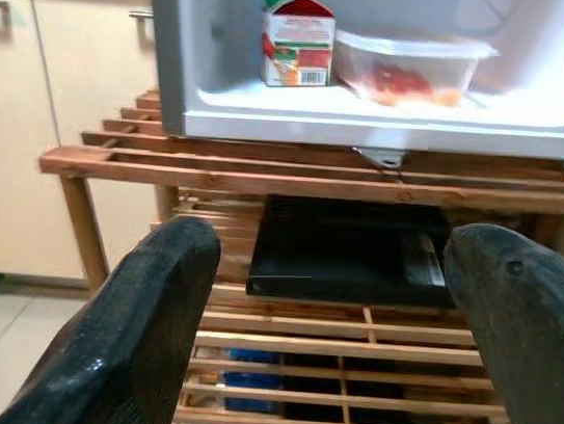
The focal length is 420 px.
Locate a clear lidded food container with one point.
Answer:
[410,64]

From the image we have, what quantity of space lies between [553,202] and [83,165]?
38.8 centimetres

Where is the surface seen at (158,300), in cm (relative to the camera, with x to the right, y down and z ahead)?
(-1.9, 1.4, 6.6)

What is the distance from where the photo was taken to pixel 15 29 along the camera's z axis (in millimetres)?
804

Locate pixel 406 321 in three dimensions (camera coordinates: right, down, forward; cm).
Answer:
(14.2, 12.4, 47.8)

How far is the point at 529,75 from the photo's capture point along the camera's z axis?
443 mm

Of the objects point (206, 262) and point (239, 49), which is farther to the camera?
point (239, 49)

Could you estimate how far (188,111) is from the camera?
1.299ft

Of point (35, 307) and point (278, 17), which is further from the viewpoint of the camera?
point (35, 307)

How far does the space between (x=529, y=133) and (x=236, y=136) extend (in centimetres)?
27.0

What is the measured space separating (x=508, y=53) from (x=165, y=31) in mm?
388

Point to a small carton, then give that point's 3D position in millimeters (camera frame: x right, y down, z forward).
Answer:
(299, 45), at (19, -173, 433)

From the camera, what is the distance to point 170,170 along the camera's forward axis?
349 millimetres

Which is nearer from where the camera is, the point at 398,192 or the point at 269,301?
the point at 398,192

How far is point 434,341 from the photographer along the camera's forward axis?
45.0 cm

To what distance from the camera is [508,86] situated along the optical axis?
0.464 meters

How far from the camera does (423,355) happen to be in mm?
425

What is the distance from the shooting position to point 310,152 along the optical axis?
1.327 feet

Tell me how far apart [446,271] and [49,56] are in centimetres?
91.9
